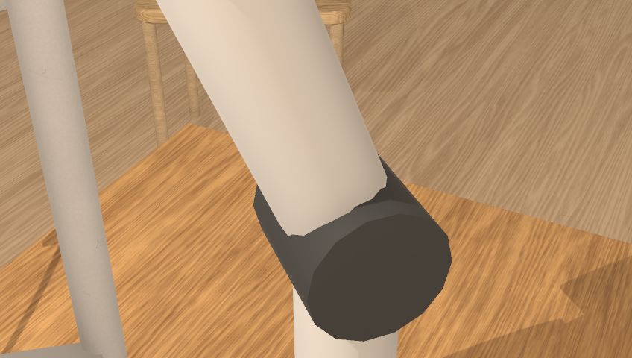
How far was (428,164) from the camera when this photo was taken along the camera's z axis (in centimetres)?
205.4

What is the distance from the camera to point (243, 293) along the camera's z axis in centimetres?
70.7

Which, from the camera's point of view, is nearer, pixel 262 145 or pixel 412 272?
pixel 262 145

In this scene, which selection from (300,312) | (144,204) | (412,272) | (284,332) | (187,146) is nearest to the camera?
(412,272)

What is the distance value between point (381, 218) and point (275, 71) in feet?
0.30

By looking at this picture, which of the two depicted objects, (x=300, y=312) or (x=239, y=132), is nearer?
(x=239, y=132)

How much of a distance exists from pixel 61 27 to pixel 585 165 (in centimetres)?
194.7

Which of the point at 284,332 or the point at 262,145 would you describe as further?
the point at 284,332

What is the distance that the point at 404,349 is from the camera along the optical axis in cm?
65.2

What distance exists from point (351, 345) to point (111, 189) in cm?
44.2

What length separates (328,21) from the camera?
1674 mm

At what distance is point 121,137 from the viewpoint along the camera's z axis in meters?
2.17

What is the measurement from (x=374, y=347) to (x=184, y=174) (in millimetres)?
435

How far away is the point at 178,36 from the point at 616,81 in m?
2.26

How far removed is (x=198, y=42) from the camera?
347 mm

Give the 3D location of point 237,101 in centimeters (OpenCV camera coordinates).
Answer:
(-3.4, -3.3, 36.5)

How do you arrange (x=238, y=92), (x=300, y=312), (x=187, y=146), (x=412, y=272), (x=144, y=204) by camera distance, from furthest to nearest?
(x=187, y=146) → (x=144, y=204) → (x=300, y=312) → (x=412, y=272) → (x=238, y=92)

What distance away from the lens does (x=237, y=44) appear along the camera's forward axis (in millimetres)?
343

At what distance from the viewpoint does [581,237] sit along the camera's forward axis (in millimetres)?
768

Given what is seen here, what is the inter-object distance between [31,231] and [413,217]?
157.8cm

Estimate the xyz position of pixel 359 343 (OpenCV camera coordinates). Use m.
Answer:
(0.024, 0.090, 0.463)

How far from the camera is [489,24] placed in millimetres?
2751

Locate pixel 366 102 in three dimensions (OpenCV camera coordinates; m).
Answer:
(0.138, -0.209, 2.317)
